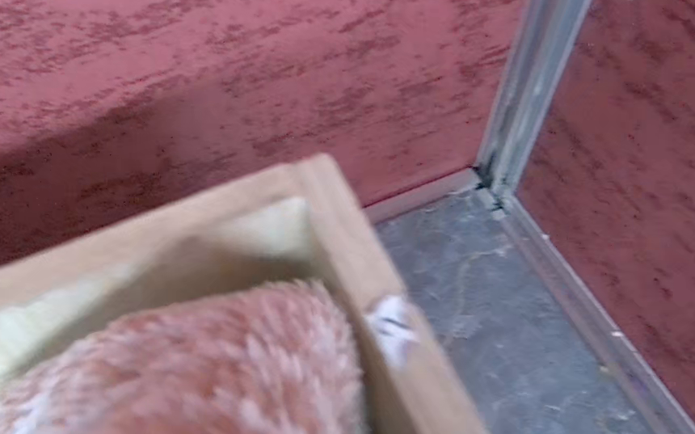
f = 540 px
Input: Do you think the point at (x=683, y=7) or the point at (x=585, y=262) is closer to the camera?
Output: The point at (x=683, y=7) is in front.
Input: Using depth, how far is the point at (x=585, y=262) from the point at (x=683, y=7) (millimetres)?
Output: That's roughly 240 millimetres.
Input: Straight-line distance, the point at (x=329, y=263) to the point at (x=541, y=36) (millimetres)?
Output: About 450 millimetres.
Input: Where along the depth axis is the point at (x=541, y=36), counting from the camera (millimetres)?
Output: The point at (x=541, y=36) sits about 515 millimetres away.
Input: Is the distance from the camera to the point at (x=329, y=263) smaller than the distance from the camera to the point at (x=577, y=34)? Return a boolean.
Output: true
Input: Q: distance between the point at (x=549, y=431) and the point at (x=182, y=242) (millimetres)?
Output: About 429 millimetres, straight-line.
